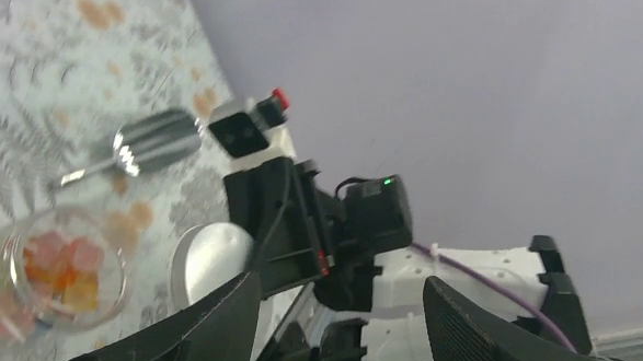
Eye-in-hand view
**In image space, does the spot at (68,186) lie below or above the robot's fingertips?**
Above

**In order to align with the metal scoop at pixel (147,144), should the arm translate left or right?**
left

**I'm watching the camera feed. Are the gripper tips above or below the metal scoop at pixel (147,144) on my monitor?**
Below

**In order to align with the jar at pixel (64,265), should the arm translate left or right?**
left

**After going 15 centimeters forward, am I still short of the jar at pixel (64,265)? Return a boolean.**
False

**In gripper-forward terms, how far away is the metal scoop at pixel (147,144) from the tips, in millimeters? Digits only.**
281

